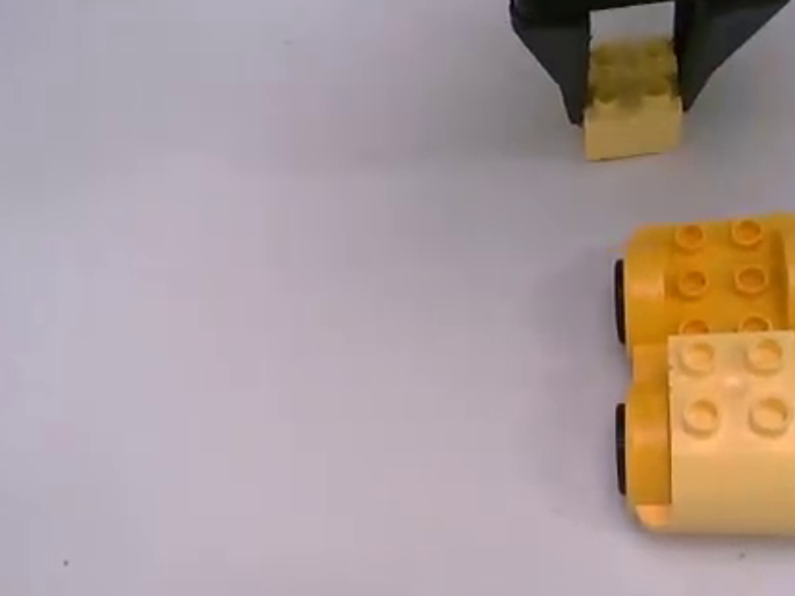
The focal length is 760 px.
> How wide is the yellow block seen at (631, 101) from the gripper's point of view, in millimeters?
29
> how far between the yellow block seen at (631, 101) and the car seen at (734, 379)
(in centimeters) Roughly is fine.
11
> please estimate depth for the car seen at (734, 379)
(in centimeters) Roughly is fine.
19
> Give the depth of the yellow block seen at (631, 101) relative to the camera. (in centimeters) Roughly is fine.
25
